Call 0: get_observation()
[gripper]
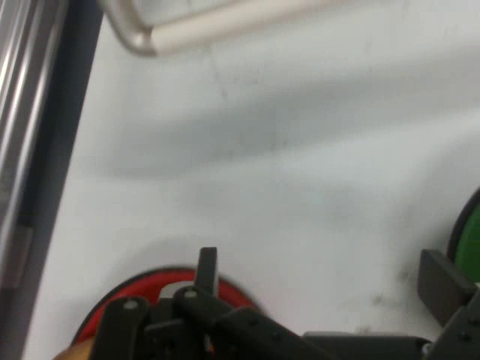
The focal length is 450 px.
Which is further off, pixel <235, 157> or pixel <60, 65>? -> Pixel <60, 65>.
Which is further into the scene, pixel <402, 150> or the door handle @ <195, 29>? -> Pixel <402, 150>.
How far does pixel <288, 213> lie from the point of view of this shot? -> 33.2 cm.
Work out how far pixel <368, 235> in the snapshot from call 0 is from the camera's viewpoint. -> 31.2 cm.
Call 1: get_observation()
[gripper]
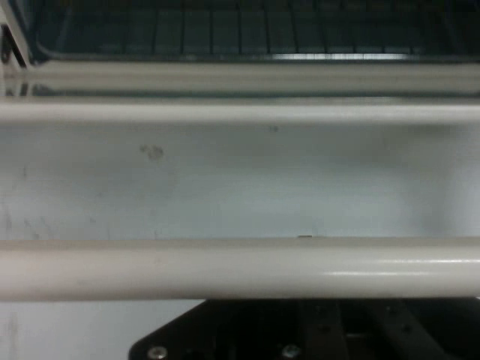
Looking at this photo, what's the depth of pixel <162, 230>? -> 32.7 cm.
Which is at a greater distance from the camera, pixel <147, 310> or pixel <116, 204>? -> Pixel <116, 204>.
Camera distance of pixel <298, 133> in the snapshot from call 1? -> 37.7 cm.
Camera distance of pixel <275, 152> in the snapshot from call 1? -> 36.6 cm.
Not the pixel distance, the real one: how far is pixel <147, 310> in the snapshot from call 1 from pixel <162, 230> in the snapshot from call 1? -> 5.9 cm.
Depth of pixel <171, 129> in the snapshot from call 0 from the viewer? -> 37.9 cm.
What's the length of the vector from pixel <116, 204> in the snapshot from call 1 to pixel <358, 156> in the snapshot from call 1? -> 19.3 cm.
